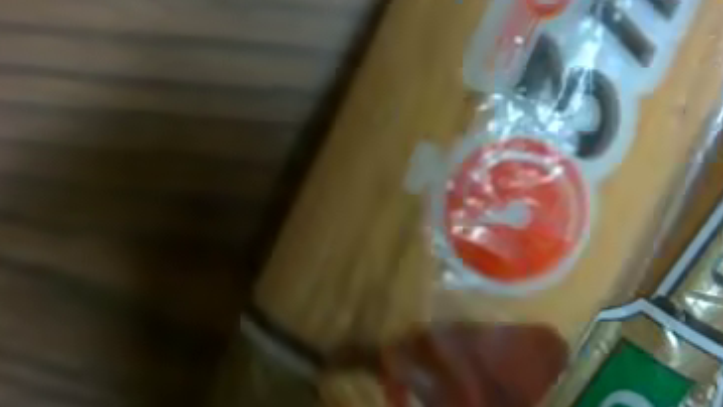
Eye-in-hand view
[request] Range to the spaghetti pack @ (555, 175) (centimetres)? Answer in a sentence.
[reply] From the lens, the spaghetti pack @ (555, 175) is about 8 cm away.
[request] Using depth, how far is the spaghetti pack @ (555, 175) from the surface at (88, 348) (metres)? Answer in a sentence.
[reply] As the crow flies, the spaghetti pack @ (555, 175) to the surface at (88, 348) is 0.08 m.
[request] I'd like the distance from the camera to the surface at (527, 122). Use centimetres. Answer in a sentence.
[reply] Seen from the camera, the surface at (527, 122) lies at a depth of 8 cm.
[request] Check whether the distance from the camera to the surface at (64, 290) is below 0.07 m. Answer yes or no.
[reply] No.
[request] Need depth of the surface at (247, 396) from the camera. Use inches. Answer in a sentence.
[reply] The surface at (247, 396) appears at a camera distance of 3 in.
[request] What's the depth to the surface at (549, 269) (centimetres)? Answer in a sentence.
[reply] The surface at (549, 269) has a depth from the camera of 8 cm.
